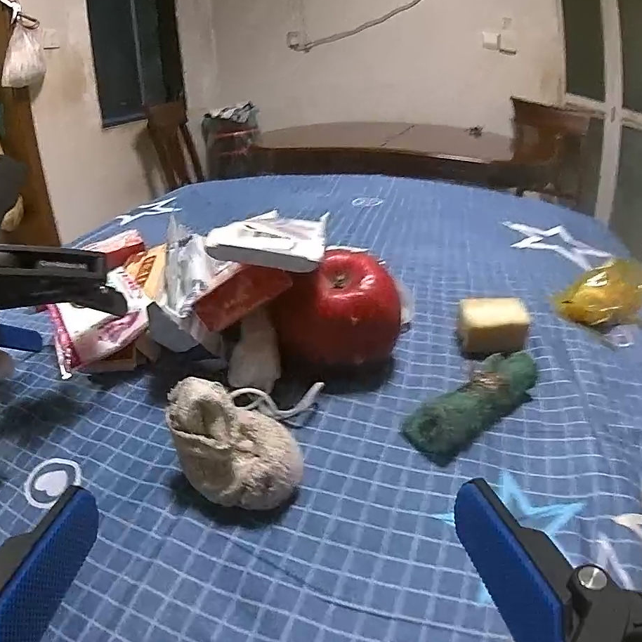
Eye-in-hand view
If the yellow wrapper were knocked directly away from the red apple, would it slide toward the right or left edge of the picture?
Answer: right
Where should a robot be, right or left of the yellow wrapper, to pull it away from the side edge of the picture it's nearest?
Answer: left
